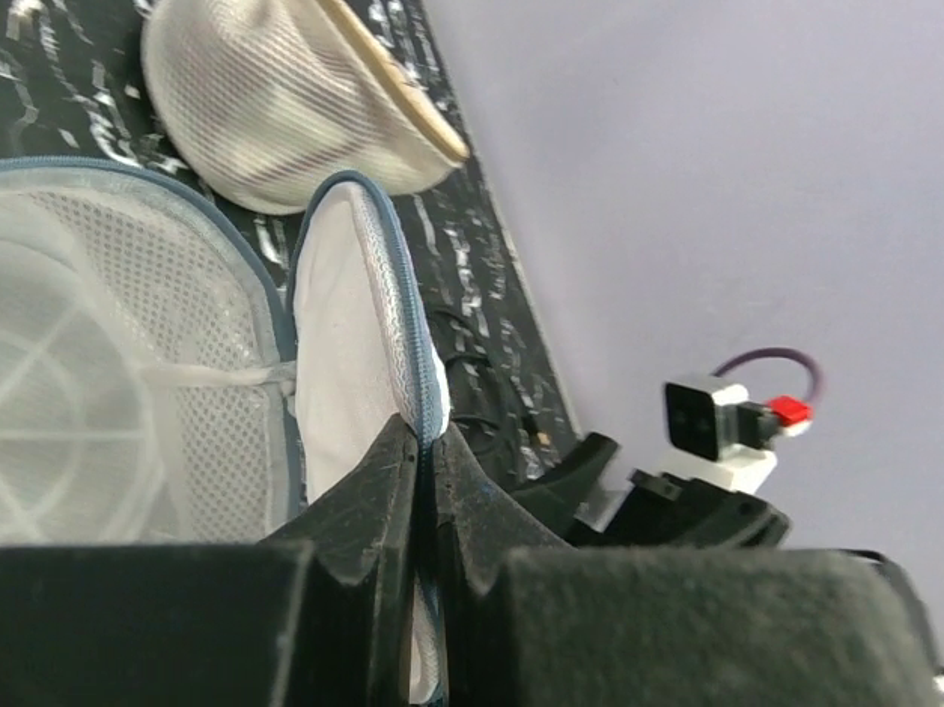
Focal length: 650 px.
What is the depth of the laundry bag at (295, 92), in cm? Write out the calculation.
Real span: about 13.3 cm
Opposite edges: (202, 176), (366, 30)
Apparent span = sqrt((366 - 202)^2 + (176 - 30)^2) = 220 px
Distance = focal length * real span / apparent span = 650 * 13.3 / 220 = 39.3 cm
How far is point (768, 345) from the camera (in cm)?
65.9
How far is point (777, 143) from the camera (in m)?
0.62
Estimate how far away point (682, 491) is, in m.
0.34
